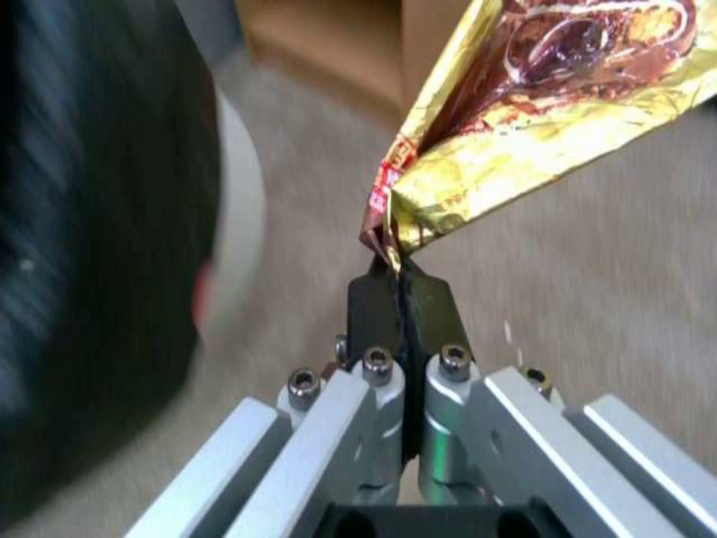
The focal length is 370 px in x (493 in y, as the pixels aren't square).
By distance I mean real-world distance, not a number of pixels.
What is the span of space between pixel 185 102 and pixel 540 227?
0.53 m

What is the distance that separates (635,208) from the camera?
562 mm

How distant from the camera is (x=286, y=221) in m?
0.60

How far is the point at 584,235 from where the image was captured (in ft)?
1.80

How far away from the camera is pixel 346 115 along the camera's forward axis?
0.71 metres

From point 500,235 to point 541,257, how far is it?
0.204 ft

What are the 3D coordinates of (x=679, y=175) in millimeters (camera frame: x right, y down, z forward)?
(515, -115, 585)

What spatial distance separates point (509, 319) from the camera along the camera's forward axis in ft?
1.62

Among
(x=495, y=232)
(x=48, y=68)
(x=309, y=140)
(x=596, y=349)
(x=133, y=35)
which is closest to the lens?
(x=48, y=68)

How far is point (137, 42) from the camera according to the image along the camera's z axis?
148mm

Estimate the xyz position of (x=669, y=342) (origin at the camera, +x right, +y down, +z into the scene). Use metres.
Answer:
(0.394, 0.068, 0.462)

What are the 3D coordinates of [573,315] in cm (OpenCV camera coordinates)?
(28.7, 4.5, 48.8)

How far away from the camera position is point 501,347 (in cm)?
47.6

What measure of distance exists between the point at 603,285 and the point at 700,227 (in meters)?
0.18

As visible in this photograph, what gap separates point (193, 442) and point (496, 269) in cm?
44.3

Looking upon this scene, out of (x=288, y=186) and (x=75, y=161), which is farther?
(x=288, y=186)

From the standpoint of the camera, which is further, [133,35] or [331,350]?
[331,350]

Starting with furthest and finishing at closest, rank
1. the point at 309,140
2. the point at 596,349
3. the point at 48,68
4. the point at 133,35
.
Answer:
1. the point at 309,140
2. the point at 596,349
3. the point at 133,35
4. the point at 48,68

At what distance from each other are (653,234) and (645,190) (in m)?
0.07

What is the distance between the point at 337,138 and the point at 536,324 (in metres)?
0.42

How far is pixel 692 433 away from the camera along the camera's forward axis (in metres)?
0.41

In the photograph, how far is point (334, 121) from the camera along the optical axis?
0.71 meters

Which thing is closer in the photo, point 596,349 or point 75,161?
point 75,161
